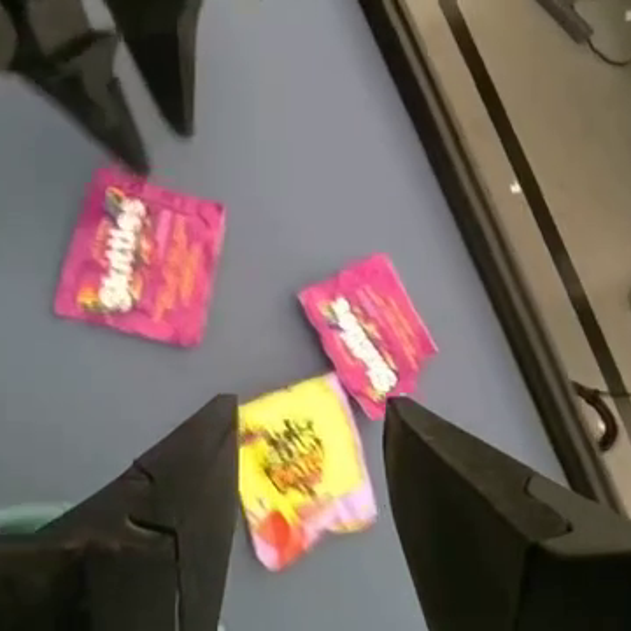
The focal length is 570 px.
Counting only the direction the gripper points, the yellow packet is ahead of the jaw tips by 15.4 cm.
